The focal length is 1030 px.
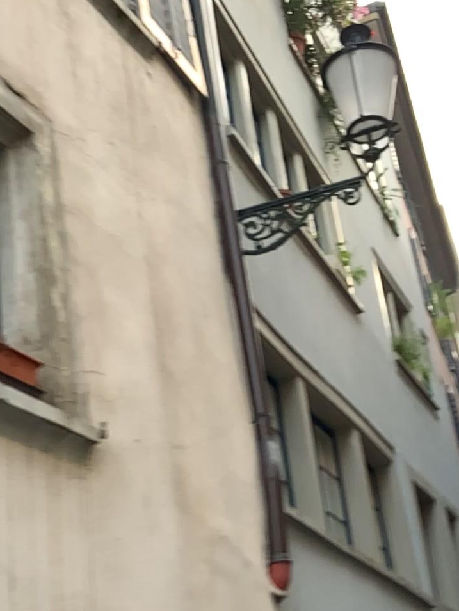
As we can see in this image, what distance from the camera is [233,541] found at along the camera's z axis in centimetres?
476

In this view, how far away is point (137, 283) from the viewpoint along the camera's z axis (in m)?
4.80

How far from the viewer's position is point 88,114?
5033mm

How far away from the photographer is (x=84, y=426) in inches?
151

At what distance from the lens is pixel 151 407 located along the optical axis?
4471 millimetres

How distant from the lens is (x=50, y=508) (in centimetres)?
357

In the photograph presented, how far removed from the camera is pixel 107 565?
3773 millimetres

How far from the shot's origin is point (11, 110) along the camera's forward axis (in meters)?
4.30
